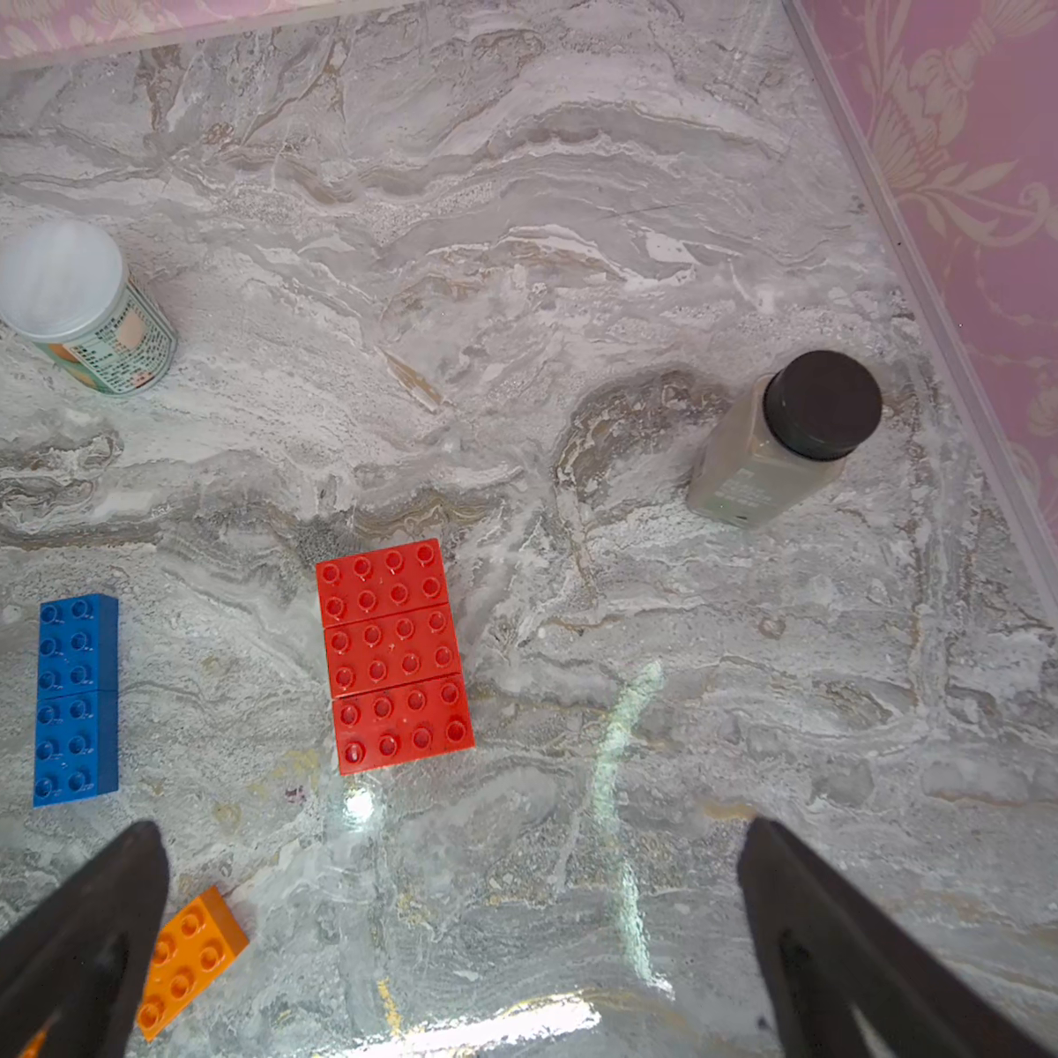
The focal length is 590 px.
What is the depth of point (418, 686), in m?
0.285
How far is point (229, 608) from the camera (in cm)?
33.6
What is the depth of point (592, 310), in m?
0.384
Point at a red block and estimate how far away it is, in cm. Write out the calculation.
Location: (397, 725)
Edge pixels: (336, 738), (467, 710)
Size in the image = sqrt((467 - 336)**2 + (738 - 710)**2) = 134 px
True size ~ 6.3 cm
Depth = focal length * true size / size in the image = 590 * 6.3 / 134 = 27.7 cm
